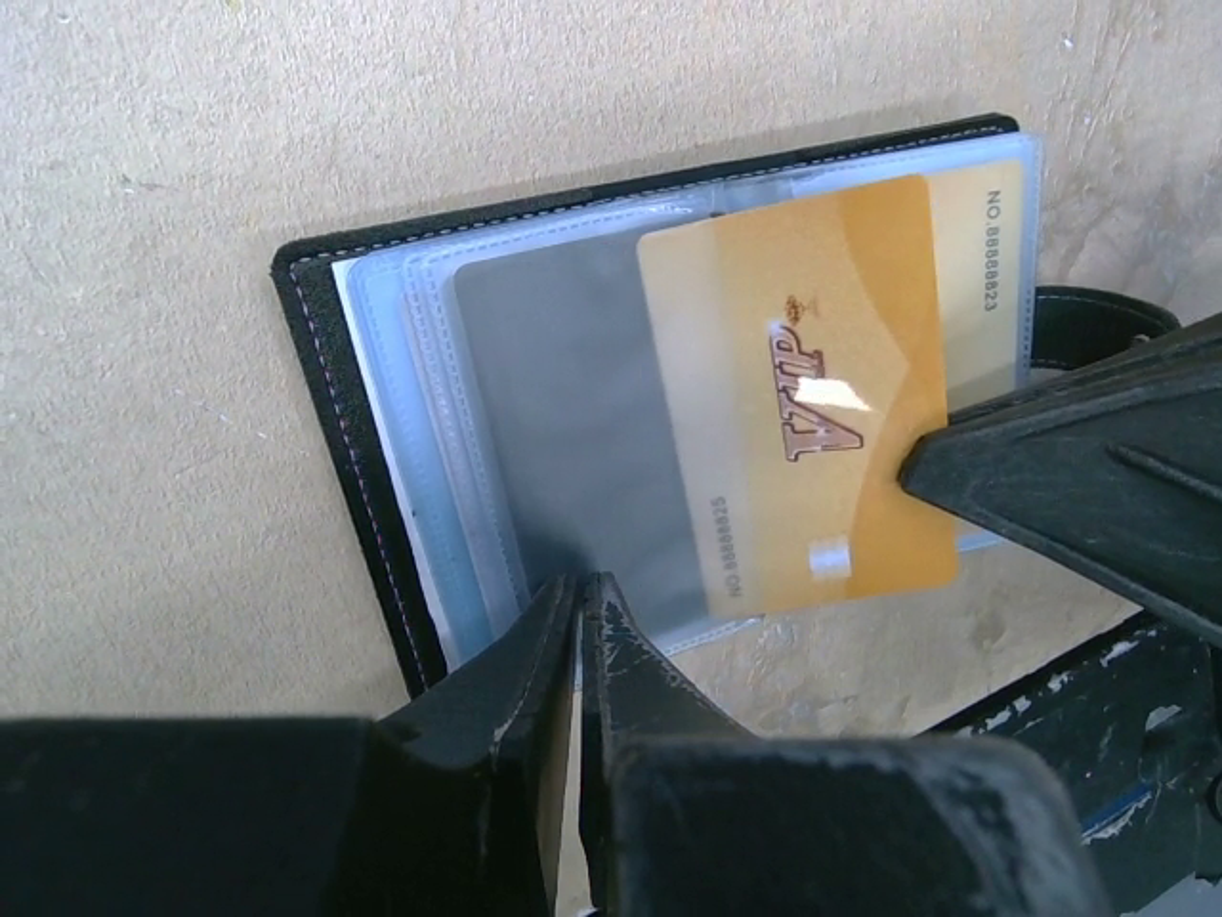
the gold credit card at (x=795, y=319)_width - 5 cm
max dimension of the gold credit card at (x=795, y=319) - 8 cm
